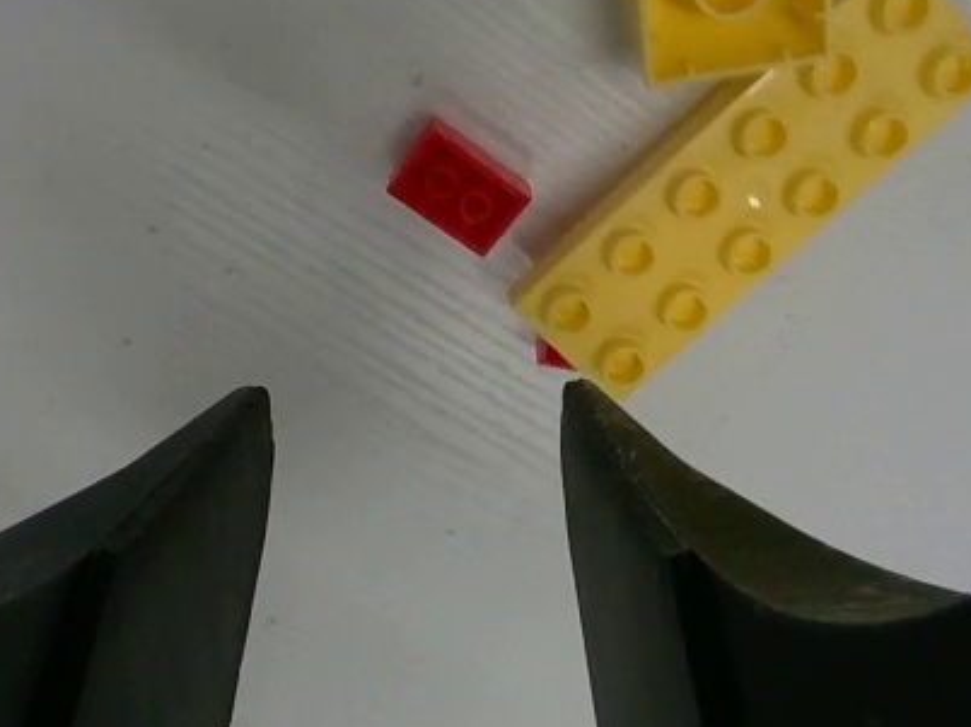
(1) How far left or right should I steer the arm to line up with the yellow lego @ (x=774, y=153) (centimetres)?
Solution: 6.4 centimetres right or so.
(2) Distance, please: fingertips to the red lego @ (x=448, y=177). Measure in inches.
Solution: That's about 2.1 inches.
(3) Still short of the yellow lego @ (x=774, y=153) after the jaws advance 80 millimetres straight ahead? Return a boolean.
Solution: False
